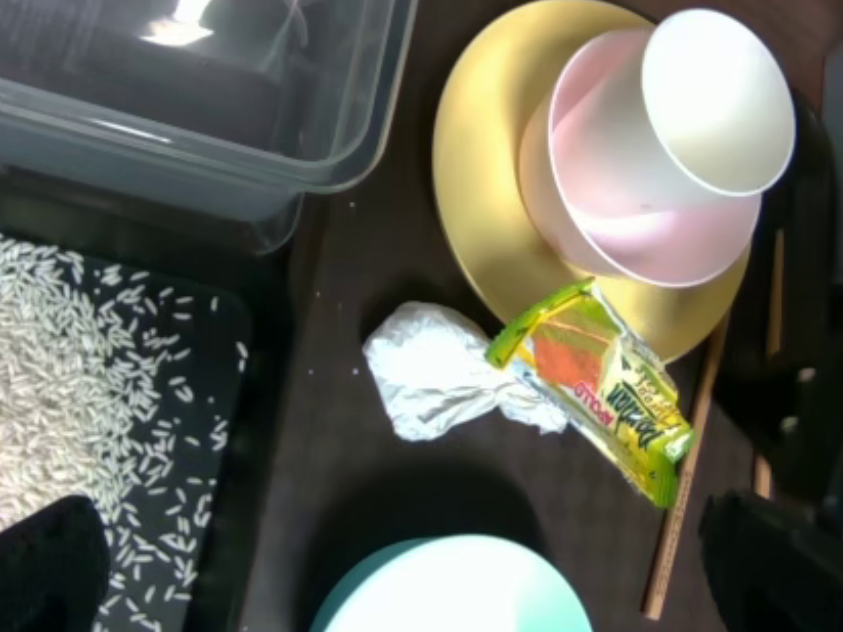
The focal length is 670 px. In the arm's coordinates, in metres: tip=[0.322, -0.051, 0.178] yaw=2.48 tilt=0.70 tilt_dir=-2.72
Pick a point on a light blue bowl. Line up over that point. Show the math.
Light blue bowl: pixel (457, 598)
Where the gripper would land: (225, 442)
Error right in the picture ≈ 0.094 m
Error up in the picture ≈ -0.064 m
Picture right, in the arm's axes = (cos(yaw), sin(yaw)) = (cos(2.48), sin(2.48)) = (-0.789, 0.614)
Picture up, in the arm's axes = (-sin(yaw), cos(yaw)) = (-0.614, -0.789)
Move = error right × picture right + error up × picture up = 0.094 × (-0.789, 0.614) + (-0.064) × (-0.614, -0.789) = (-0.035, 0.108) m
New position = tip + move = (0.322, -0.051) + (-0.035, 0.108) = (0.287, 0.057) m
Distance to move = √((-0.035)² + 0.108²) = 0.114 m
Lined up to begin with (within 0.02 m)? 0.114 ≥ 0.02, so no
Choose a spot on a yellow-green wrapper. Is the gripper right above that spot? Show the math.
Yellow-green wrapper: pixel (569, 346)
Where the gripper would land: (225, 442)
Error right in the picture ≈ 0.133 m
Error up in the picture ≈ 0.040 m
Picture right, in the arm's axes = (cos(yaw), sin(yaw)) = (cos(2.48), sin(2.48)) = (-0.789, 0.614)
Picture up, in the arm's axes = (-sin(yaw), cos(yaw)) = (-0.614, -0.789)
Move = error right × picture right + error up × picture up = 0.133 × (-0.789, 0.614) + 0.040 × (-0.614, -0.789) = (-0.129, 0.050) m
New position = tip + move = (0.322, -0.051) + (-0.129, 0.050) = (0.193, -0.001) m
Distance to move = √((-0.129)² + 0.050²) = 0.138 m
Lined up (within 0.02 m)? 0.138 ≥ 0.02, so no
